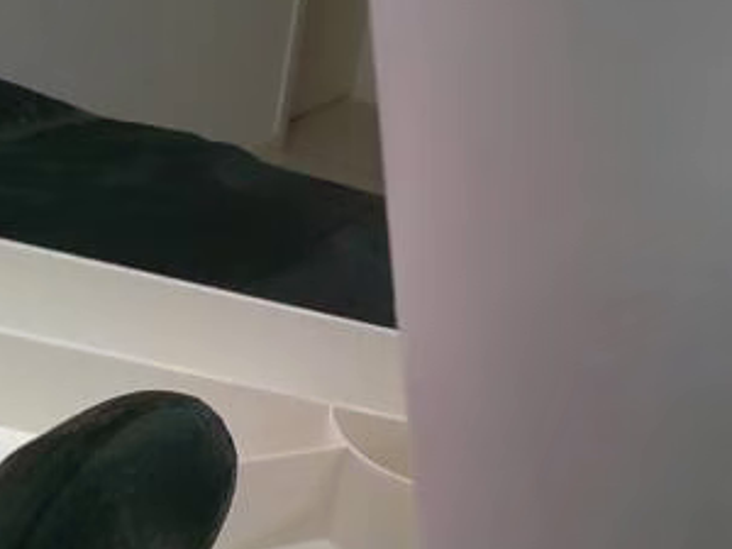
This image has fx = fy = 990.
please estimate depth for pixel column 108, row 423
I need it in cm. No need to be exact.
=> 9 cm
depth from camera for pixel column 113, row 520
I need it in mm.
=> 74 mm
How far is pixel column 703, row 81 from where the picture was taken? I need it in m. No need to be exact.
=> 0.04 m
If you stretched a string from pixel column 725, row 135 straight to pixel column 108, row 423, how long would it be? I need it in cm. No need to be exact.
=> 6 cm
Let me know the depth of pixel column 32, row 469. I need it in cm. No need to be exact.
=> 8 cm
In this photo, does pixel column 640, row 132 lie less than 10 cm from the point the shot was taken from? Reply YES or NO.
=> YES
